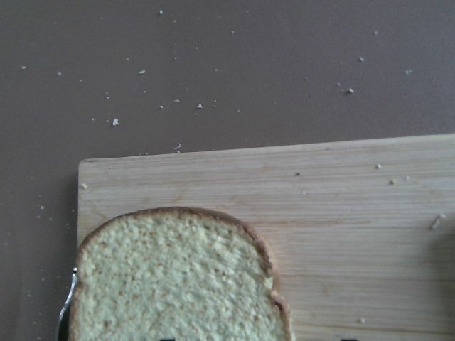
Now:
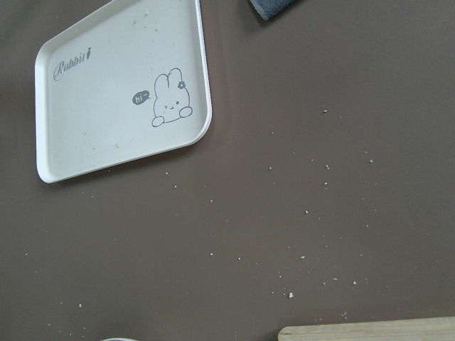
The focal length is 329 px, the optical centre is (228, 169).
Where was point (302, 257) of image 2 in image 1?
[142, 72]
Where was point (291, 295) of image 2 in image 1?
[115, 121]
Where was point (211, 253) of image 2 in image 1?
[24, 66]
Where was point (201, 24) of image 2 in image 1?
out of view
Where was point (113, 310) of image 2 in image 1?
out of view
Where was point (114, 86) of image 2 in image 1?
out of view
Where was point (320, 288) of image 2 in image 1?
[156, 113]
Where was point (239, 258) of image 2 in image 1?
[59, 74]
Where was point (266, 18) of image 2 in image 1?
out of view
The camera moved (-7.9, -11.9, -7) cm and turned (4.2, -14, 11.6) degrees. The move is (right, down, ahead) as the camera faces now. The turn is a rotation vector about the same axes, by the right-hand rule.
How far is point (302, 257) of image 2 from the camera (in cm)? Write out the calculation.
Match in image 1: (142, 72)
Lens distortion: small
Corrected for the turn = (142, 72) rotated by (-4.2, 14, -11.6) degrees = (210, 111)
Shift in y = 111 - 257 = -146 px
Pixels from centre = 111 - 169 = -58 px
Depth = (focal length · move down - pixels from centre · move ahead) / shift = (329 · (-11.9) - (-58) · (-7)) / (-146) = (-3915.1 - 406) / (-146) = -4321.1 / (-146) = 29.6 cm
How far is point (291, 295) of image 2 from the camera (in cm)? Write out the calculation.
Match in image 1: (115, 121)
Lens distortion: small
Corrected for the turn = (115, 121) rotated by (-4.2, 14, -11.6) degrees = (195, 162)
Shift in y = 162 - 295 = -133 px
Pixels from centre = 162 - 169 = -7 px
Depth = (focal length · move down - pixels from centre · move ahead) / shift = (329 · (-11.9) - (-7) · (-7)) / (-133) = (-3915.1 - 49) / (-133) = -3964.1 / (-133) = 29.8 cm
